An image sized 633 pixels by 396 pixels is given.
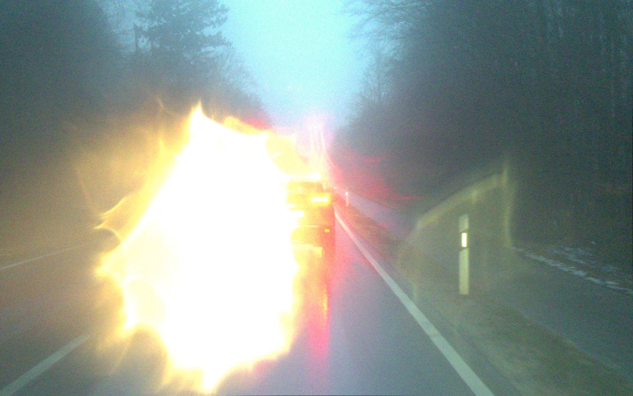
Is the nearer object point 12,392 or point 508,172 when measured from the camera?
point 12,392

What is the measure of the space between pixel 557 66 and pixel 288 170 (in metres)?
27.1

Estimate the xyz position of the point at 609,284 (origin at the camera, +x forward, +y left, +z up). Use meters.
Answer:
(19.24, -5.03, -1.53)

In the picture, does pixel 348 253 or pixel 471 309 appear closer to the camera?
pixel 471 309

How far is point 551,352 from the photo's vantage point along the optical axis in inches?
403

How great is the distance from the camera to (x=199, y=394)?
313 inches

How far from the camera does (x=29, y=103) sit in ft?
182

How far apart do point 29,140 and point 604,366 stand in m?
48.5

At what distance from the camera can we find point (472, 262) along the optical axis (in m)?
14.9

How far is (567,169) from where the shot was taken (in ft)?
149

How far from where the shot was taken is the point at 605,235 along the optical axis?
3379 cm

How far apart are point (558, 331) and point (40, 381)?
586 centimetres

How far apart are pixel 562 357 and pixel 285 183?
11.5m

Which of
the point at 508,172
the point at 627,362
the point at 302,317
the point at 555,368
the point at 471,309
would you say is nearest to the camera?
the point at 555,368

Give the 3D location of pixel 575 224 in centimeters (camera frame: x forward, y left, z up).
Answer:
(3627, -839, -97)

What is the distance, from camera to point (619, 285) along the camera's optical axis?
18.8 metres

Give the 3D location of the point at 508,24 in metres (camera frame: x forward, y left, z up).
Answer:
(40.00, -6.87, 5.94)

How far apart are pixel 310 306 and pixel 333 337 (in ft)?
2.31

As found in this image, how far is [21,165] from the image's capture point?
181 feet

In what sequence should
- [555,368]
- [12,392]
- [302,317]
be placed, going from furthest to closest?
[302,317], [555,368], [12,392]

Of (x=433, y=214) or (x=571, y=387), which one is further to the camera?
(x=433, y=214)

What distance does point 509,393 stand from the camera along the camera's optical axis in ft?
25.8

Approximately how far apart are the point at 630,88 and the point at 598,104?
96.4 inches
